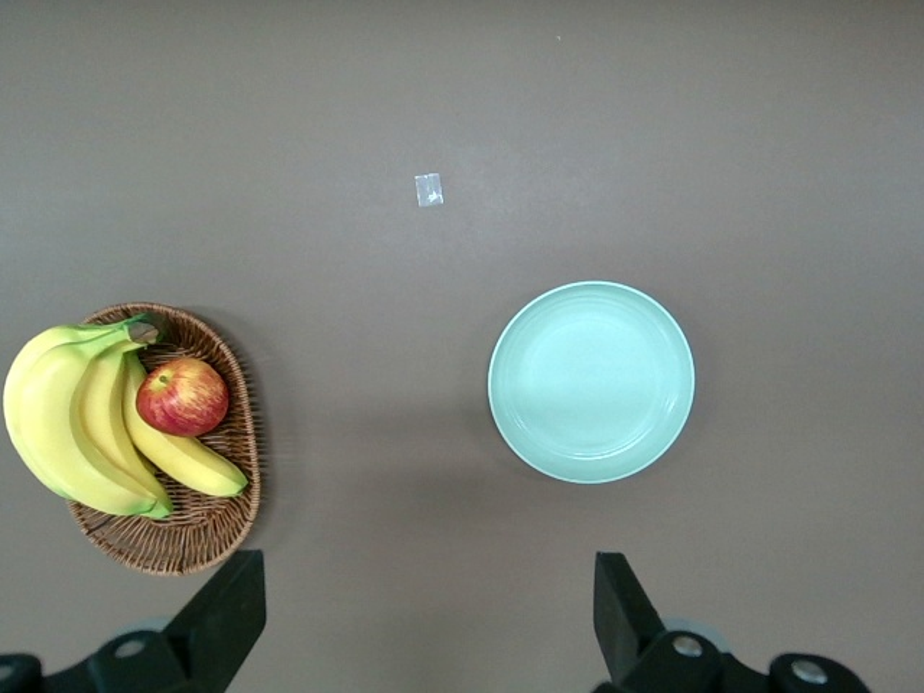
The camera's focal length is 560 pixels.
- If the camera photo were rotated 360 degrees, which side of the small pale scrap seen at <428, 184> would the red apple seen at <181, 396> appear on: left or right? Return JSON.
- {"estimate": "left"}
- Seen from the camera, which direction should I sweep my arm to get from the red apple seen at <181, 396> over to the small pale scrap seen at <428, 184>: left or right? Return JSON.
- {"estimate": "right"}
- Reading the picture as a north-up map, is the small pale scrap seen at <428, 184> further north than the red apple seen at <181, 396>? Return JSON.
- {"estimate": "yes"}
